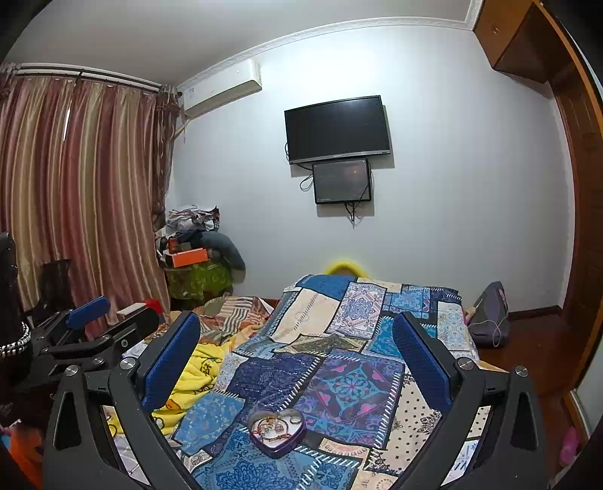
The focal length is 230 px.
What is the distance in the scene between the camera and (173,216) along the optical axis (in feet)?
5.911

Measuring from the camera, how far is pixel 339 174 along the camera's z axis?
1498 millimetres

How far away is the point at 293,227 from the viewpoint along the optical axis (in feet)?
5.867

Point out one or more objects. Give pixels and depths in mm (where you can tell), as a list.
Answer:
- yellow blanket (188, 380): 546 mm
- grey bag (490, 313)

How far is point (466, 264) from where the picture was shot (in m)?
1.328

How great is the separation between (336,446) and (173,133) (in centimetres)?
270.0

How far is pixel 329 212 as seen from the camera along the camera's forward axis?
1660 millimetres

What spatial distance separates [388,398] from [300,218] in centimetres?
148.5

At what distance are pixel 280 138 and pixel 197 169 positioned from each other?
90.6 centimetres

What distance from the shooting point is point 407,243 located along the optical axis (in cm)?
148.3

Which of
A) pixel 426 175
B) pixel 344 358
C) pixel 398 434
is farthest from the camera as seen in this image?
pixel 426 175

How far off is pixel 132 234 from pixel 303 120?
1.658 metres

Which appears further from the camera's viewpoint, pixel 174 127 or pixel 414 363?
pixel 174 127

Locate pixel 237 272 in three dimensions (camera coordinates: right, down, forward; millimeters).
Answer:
(-512, 211, 2075)

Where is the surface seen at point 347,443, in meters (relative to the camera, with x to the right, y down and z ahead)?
(0.093, 0.337, 0.293)

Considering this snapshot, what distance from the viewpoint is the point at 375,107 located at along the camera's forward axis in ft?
4.274

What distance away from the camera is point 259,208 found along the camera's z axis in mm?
1867

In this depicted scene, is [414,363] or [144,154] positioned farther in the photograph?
[144,154]
